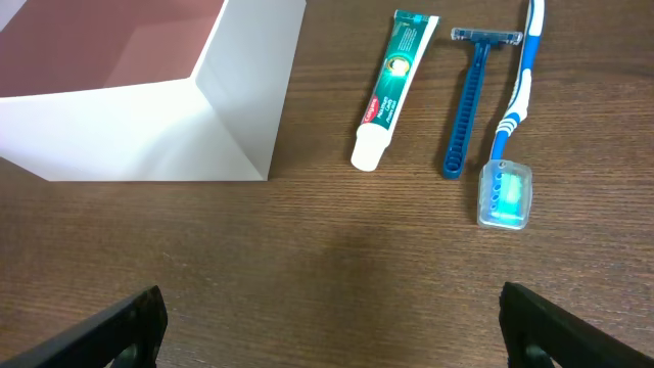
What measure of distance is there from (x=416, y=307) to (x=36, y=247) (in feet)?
0.88

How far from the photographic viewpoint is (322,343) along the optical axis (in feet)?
0.56

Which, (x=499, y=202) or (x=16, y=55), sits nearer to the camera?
(x=499, y=202)

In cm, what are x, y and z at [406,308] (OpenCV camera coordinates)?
(4.2, 6.4, 16.9)

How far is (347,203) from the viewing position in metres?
0.20

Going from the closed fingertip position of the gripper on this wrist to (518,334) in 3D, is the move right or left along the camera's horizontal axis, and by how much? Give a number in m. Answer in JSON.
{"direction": "right", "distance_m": 0.051}

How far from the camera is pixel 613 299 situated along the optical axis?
151 millimetres

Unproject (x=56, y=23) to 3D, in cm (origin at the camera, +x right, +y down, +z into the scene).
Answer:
(-21.9, -13.1, 26.9)

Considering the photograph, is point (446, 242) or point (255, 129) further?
point (255, 129)

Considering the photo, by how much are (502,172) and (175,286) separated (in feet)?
0.66

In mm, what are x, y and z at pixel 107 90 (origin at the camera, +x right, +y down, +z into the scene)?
(-102, -43, 155)

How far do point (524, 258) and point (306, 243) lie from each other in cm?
11.7

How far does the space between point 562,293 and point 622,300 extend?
24 mm

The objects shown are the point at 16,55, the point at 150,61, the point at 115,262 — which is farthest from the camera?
the point at 150,61

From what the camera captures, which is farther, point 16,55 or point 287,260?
point 16,55

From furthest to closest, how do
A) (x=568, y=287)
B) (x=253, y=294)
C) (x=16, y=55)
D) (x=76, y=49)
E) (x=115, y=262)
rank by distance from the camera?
(x=76, y=49) > (x=16, y=55) > (x=115, y=262) > (x=253, y=294) > (x=568, y=287)

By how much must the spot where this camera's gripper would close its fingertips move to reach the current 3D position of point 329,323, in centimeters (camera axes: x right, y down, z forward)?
(0.3, 3.9, 7.9)

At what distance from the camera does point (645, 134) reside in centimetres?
18.4

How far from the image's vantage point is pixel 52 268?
23.0cm

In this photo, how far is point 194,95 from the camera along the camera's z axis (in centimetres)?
15.2

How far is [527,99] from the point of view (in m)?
0.20

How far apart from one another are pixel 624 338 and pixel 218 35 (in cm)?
23.1

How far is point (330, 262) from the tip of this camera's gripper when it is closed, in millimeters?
95

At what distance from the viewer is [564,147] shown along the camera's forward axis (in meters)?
0.19

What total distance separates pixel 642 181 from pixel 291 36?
0.805 feet

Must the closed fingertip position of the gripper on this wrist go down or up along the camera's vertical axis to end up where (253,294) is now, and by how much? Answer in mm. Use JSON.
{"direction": "down", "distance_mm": 29}

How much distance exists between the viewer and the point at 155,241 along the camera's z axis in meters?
0.22
